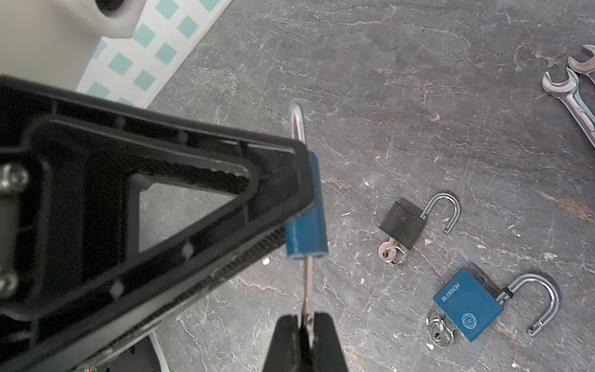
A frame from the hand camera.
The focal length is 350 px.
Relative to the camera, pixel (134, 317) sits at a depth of 8.1 centimeters.
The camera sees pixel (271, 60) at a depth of 46.4 centimeters.
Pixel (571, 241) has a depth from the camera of 26.3 centimeters.
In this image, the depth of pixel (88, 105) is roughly 8.5 centimeters.
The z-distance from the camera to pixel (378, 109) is 36.8 centimeters.
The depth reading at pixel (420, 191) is 32.5 centimeters.
